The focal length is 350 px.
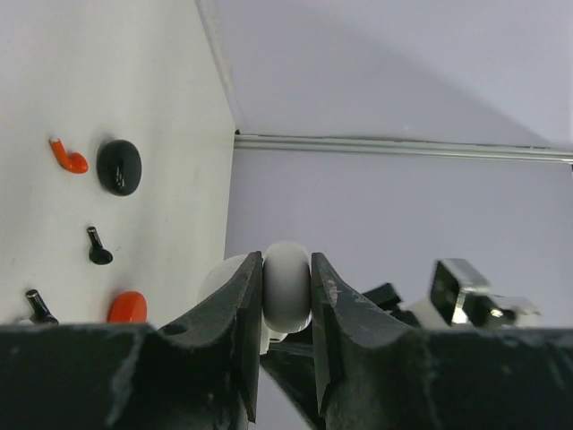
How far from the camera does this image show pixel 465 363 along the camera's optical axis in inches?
1.27

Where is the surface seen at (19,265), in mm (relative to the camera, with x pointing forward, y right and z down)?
(207, -164, 31)

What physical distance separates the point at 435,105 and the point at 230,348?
2.703 ft

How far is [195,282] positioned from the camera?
59.2 cm

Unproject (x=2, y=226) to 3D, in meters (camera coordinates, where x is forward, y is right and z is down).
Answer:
(0.194, -0.163, 0.007)

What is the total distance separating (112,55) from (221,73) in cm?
42.1

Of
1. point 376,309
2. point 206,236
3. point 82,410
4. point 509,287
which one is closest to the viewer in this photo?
point 82,410

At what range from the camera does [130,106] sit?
1.104ft

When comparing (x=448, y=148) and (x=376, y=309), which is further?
(x=448, y=148)

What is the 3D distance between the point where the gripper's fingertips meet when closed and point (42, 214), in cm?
17.8

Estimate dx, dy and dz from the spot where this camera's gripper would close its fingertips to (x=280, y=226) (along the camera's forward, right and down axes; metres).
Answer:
(0.758, -0.027, 0.012)

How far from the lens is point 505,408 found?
0.03 metres

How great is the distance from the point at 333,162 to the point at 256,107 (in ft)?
0.85

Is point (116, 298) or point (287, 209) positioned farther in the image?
point (287, 209)

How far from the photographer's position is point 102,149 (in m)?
0.29

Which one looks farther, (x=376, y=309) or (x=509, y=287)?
(x=509, y=287)

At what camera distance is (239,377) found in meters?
0.08

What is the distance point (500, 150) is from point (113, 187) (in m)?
0.96

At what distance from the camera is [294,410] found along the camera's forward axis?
2.658 feet

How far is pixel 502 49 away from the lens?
60.1 centimetres

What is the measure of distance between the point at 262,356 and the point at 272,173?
29.10 inches

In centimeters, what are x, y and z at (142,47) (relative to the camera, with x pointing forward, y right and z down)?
(35.5, -15.3, -17.2)

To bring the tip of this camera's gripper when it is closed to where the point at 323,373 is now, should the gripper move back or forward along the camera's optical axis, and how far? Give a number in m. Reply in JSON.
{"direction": "back", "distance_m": 0.052}

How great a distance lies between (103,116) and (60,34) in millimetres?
69

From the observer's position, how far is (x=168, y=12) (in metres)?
0.42

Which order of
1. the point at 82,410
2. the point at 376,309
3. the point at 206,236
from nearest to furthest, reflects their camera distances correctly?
the point at 82,410 < the point at 376,309 < the point at 206,236

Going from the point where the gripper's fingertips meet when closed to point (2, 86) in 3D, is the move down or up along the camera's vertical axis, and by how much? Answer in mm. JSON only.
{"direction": "up", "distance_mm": 90}
